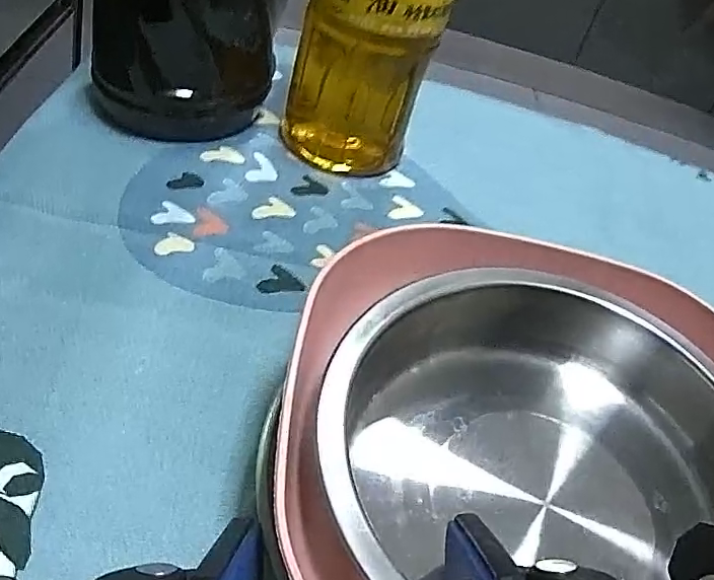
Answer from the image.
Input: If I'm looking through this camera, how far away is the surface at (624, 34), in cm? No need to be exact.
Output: 137 cm
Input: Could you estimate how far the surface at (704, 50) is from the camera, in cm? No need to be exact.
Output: 136 cm
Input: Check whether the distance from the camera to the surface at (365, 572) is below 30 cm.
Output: yep
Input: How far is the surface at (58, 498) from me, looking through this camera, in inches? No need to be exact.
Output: 7 in
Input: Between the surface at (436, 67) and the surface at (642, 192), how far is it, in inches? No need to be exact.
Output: 46 in
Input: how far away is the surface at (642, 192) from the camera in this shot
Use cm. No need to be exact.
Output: 35 cm
